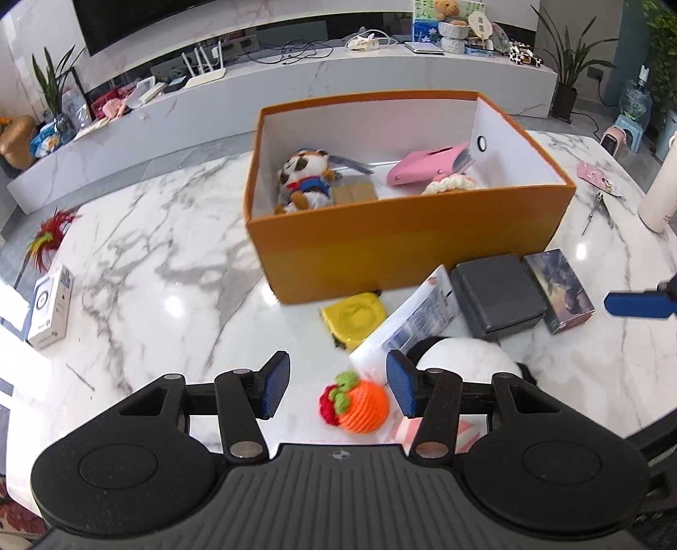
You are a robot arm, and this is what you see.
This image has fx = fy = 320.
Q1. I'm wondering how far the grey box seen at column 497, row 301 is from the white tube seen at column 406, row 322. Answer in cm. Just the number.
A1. 8.8

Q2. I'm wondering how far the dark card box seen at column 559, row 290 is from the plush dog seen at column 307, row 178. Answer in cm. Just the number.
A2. 30.1

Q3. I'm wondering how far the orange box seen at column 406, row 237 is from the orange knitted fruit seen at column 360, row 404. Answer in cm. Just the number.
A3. 13.5

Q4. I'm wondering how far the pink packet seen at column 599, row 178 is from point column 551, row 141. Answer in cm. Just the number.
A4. 12.4

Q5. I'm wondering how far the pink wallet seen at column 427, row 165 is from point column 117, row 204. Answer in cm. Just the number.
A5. 52.2

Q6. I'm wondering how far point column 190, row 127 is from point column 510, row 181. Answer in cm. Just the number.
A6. 143.5

